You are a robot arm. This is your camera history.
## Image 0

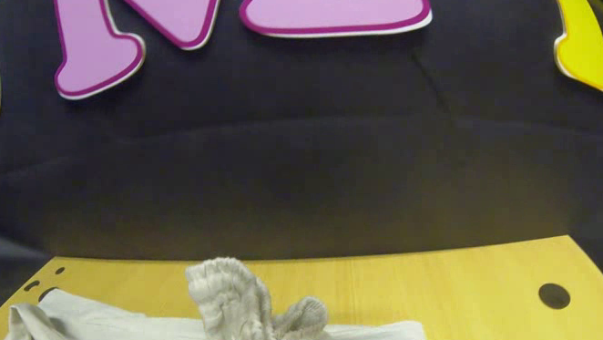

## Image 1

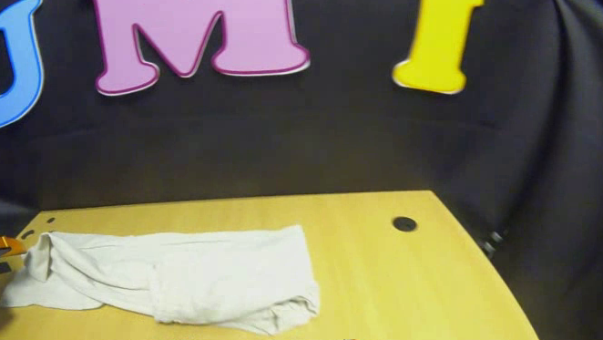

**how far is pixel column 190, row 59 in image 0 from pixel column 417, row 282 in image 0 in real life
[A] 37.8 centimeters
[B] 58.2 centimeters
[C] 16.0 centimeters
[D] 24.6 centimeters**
[A]

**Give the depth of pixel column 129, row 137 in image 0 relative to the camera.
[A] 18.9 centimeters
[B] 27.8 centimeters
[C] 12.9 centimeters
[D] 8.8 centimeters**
[B]

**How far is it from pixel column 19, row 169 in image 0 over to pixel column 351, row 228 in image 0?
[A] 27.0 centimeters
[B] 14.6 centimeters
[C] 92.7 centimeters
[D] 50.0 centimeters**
[D]

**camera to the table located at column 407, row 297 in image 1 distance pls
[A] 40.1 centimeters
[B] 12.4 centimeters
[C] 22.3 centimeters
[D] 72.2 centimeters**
[A]

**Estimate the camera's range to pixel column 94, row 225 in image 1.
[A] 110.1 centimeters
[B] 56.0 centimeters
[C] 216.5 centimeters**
[B]

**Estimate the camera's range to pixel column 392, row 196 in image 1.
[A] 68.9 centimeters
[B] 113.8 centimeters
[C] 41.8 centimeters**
[A]

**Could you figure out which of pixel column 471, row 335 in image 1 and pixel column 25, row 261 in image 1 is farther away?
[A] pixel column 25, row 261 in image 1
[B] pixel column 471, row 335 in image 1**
[A]

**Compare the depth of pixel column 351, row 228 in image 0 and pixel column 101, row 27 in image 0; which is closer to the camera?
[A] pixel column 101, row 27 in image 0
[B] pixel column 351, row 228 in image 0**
[A]

